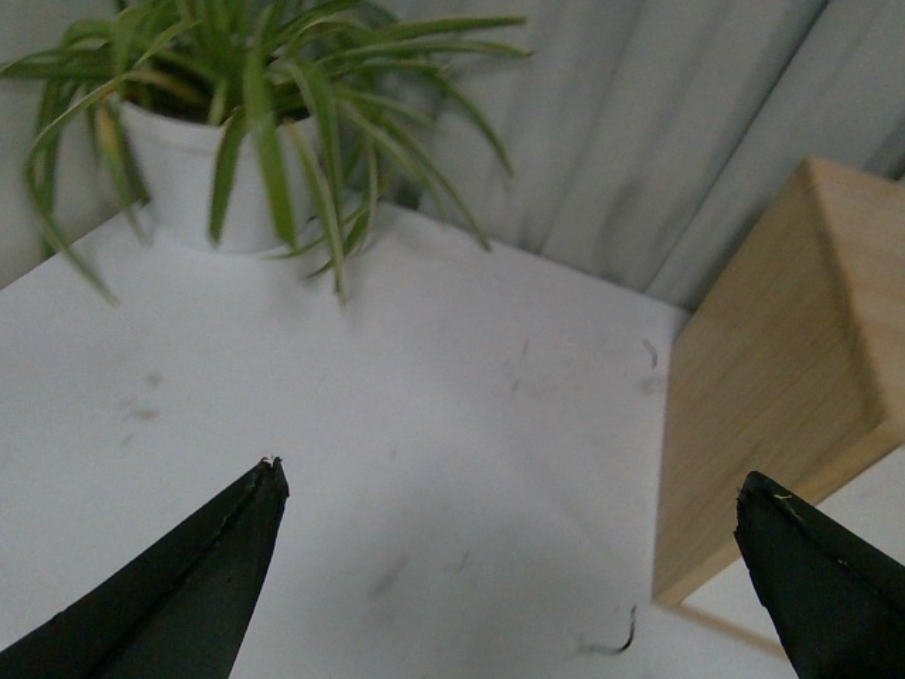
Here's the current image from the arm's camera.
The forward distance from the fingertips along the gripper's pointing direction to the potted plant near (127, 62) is 36.0 centimeters.
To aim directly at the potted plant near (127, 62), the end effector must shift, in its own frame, up.
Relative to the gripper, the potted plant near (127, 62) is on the left.
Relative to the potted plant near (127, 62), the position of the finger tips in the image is lower.
